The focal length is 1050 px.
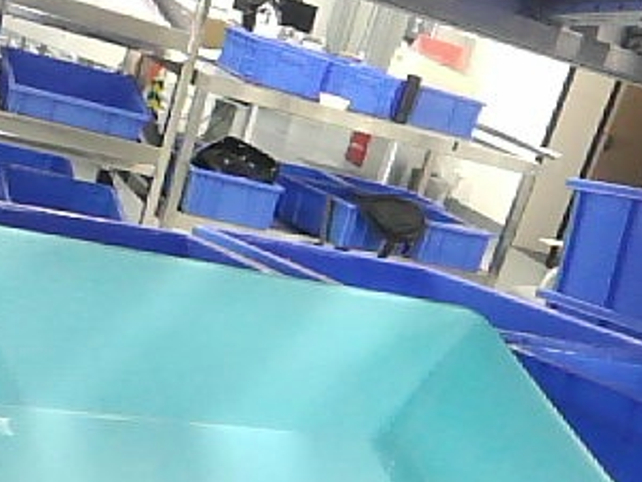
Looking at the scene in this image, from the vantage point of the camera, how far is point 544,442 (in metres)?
0.558

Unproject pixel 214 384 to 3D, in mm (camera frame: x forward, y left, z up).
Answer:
(593, 60, -81)

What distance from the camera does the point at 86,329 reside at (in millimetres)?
542

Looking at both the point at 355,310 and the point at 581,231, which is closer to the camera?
the point at 355,310

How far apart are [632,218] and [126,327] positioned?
0.834m

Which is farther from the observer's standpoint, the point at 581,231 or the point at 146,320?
the point at 581,231

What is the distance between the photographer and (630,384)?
936 mm

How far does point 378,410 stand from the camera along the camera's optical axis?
64.0 centimetres

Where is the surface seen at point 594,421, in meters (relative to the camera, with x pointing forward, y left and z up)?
(0.755, -0.192, -0.128)

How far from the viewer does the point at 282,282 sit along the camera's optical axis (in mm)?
574

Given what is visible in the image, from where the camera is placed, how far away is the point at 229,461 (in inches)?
22.54

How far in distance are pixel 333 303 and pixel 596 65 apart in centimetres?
76.6

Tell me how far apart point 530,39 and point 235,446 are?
0.727 meters

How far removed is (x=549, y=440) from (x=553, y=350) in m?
0.297

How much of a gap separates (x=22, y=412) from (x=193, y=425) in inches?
3.98

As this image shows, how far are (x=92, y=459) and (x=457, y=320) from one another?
0.219m

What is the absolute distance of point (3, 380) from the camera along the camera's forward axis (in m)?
0.524

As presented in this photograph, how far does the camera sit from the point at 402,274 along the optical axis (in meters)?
1.159

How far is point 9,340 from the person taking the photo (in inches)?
20.83

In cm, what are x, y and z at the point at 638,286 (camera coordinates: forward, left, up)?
(122.3, -35.9, -5.3)
